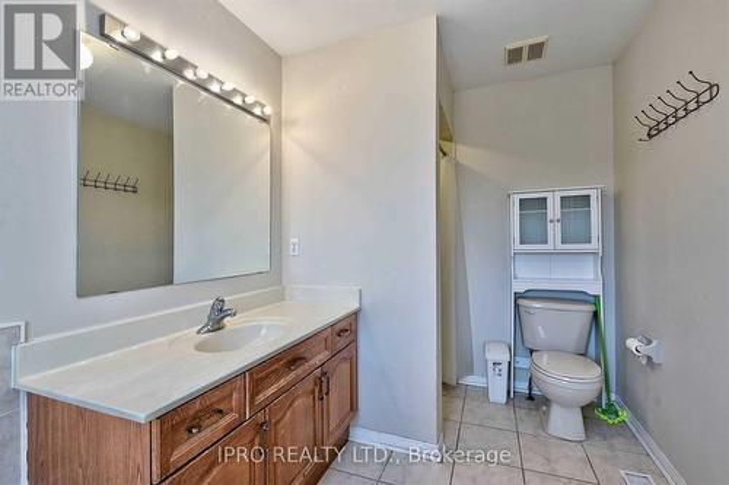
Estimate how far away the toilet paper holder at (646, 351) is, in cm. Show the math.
Edge pixels: (625, 345), (661, 345)
Physical size ≈ 19.9 cm
Apparent size = 661 − 625 = 36 px
Focal length ≈ 330 px
Depth = focal length × physical size ÷ apparent size = 330 × 19.9 ÷ 36 = 182.4 cm
